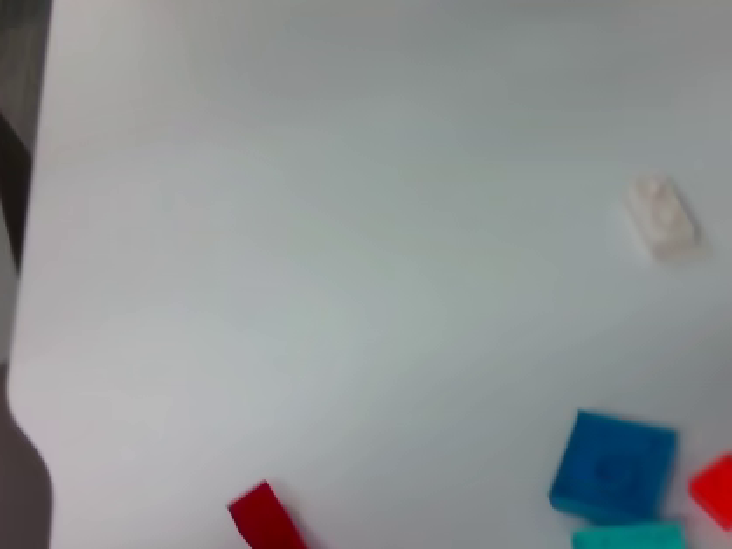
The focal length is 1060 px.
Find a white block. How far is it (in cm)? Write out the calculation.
Location: (659, 215)
Edge pixels: (636, 228), (681, 204)
Span in pixels = √((681 - 636)² + (228 - 204)²) = 51 px
Physical span ≈ 1.8 cm
Depth = focal length · physical span / span in pixels = 1060 · 1.8 / 51 = 37.4 cm
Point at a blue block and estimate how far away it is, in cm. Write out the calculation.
Location: (617, 462)
Edge pixels: (562, 457), (665, 484)
Span in pixels = √((665 - 562)² + (484 - 457)²) = 106 px
Physical span ≈ 3.2 cm
Depth = focal length · physical span / span in pixels = 1060 · 3.2 / 106 = 32.0 cm
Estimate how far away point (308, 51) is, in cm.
50.8
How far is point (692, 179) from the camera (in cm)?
39.6
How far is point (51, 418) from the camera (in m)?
0.408
